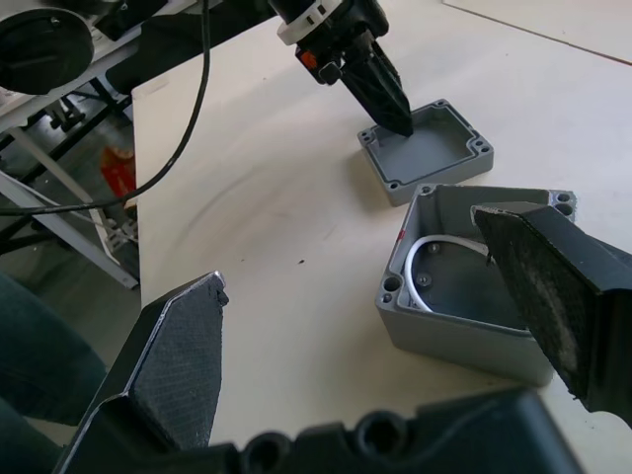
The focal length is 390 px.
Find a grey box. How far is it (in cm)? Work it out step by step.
Position in the image: (446, 152)
Endpoints: (376, 171), (475, 130)
Size in pixels = sqrt((475 - 376)^2 + (171 - 130)^2) = 107 px
Real size: about 7.4 cm
Distance from the camera = focal length * real size / size in pixels = 390 * 7.4 / 107 = 27.0 cm
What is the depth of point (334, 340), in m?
0.20
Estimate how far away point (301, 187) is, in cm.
29.6
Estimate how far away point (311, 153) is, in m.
0.32
